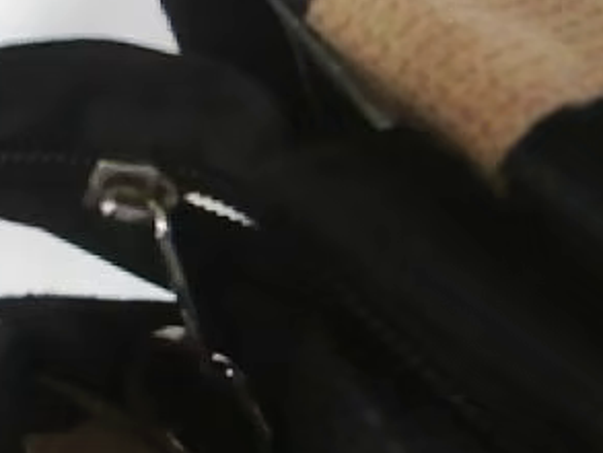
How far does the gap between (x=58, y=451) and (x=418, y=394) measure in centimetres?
4.2

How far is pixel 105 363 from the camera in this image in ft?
0.382

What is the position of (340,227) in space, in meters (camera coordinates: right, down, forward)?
(0.004, 0.000, 0.101)

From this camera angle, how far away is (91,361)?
4.56 inches

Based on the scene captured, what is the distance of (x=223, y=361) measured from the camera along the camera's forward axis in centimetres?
11.4

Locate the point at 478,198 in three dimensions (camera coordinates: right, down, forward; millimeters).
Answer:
(17, -3, 104)

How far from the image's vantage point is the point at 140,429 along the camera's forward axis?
11.5 cm

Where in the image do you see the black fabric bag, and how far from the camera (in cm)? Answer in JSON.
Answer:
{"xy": [497, 355], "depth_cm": 9.8}

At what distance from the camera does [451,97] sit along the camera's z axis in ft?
0.325

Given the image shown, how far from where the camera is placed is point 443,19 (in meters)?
0.100

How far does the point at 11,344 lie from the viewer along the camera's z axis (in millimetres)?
109

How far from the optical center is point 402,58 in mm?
100
